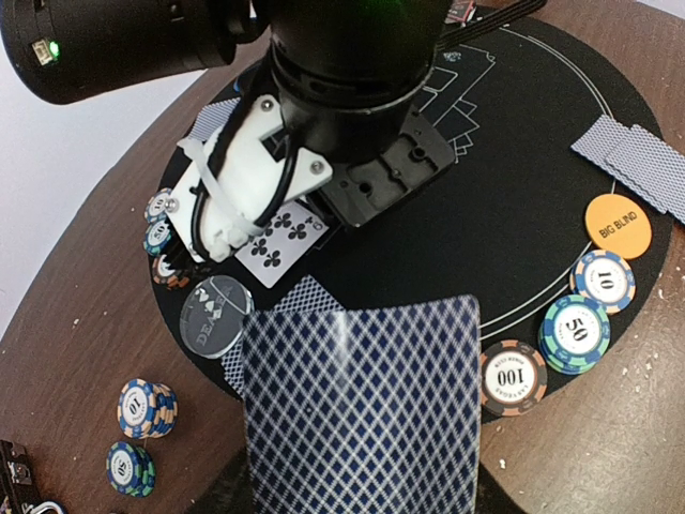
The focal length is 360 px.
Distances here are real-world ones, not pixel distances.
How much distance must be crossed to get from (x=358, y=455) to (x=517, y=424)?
0.14 metres

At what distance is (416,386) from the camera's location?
6.4 cm

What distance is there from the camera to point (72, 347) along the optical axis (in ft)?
0.94

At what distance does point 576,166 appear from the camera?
217mm

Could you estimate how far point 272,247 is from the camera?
0.26m

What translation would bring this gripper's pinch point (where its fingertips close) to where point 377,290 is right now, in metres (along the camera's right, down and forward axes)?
(0.014, -0.039, 0.127)

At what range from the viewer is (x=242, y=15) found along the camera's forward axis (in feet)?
0.26

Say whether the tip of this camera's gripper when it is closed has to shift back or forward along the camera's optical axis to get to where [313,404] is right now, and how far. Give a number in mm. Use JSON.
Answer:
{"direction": "back", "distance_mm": 26}

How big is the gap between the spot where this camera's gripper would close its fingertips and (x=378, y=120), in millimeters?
109

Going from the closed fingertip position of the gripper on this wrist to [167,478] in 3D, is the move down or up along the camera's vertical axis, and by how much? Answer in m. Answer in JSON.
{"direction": "down", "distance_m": 0.096}

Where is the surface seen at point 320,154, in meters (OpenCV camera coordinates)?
(-0.013, -0.048, 0.147)

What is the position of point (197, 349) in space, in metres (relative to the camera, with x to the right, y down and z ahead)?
(-0.107, 0.057, 0.230)

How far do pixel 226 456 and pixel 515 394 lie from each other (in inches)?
6.99

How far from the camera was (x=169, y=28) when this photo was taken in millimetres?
67

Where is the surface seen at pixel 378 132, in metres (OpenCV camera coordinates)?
(0.010, -0.051, 0.131)

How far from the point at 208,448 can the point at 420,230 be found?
202mm

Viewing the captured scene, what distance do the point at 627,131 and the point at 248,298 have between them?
317 mm

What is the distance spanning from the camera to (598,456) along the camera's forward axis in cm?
14.2

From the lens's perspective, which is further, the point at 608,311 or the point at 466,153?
the point at 466,153

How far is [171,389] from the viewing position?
233 mm

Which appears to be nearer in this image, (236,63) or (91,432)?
(91,432)

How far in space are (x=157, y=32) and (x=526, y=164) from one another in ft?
0.78

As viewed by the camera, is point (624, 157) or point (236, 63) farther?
point (236, 63)

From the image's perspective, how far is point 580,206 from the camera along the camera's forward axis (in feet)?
0.67

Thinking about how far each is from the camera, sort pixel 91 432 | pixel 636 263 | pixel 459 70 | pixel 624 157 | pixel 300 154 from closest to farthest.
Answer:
pixel 300 154 → pixel 636 263 → pixel 624 157 → pixel 91 432 → pixel 459 70

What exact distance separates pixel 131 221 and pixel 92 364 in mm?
158

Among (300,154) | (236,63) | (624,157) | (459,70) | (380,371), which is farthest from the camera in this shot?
(236,63)
